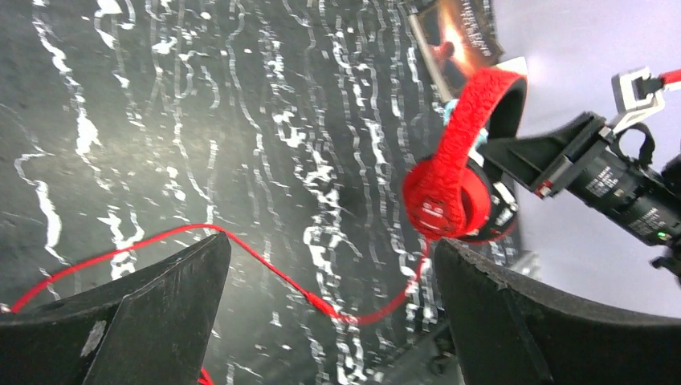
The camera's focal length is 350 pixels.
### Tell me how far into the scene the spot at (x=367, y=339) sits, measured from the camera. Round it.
Approx. 0.45m.

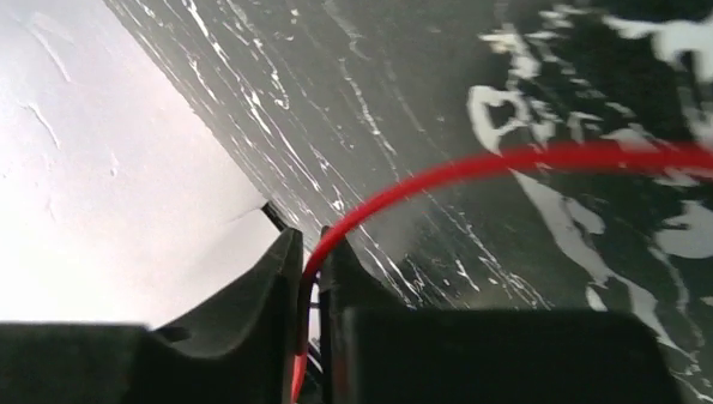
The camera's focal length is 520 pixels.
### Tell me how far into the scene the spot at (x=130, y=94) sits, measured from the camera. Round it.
Approx. 0.63m.

